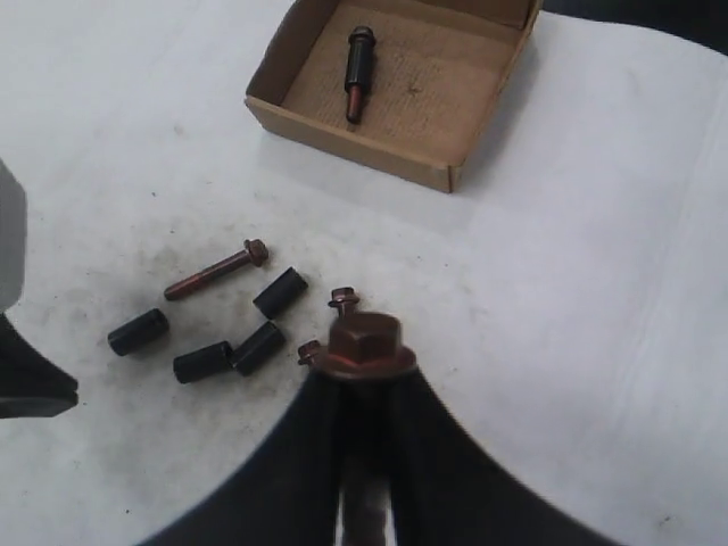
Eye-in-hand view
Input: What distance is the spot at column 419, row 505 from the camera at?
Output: 7.3 centimeters
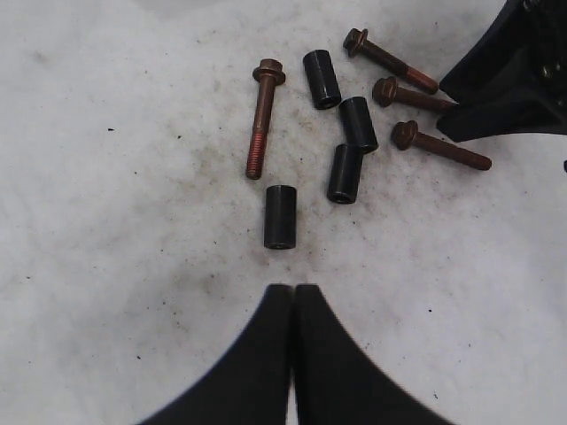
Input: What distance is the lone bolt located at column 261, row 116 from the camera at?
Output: 25.8 centimeters
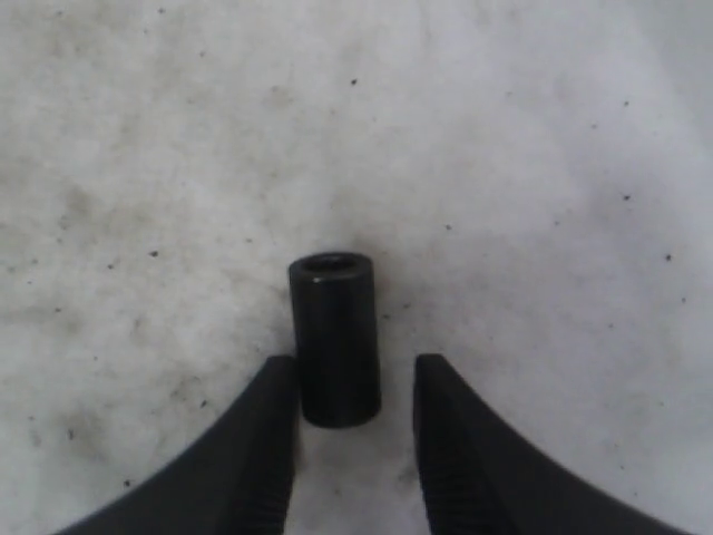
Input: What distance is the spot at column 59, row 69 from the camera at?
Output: 10.9 centimeters
